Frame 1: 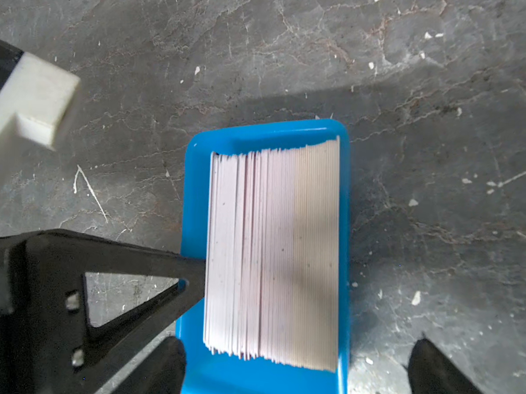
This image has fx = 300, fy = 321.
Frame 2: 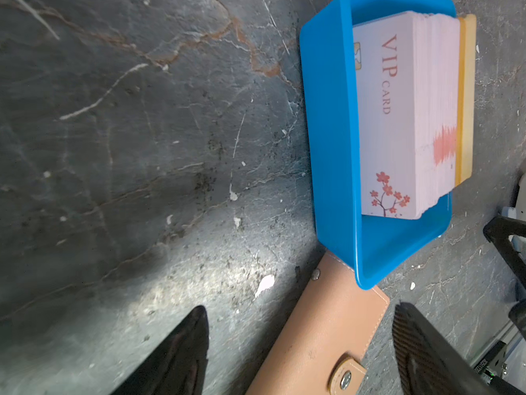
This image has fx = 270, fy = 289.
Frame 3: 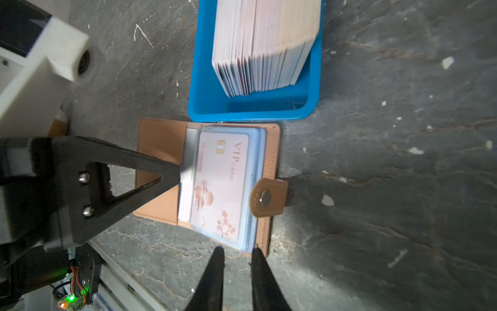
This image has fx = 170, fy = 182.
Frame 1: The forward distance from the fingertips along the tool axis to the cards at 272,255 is 1.5 inches.
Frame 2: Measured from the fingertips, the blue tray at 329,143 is 2.8 inches away.
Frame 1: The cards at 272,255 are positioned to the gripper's left.
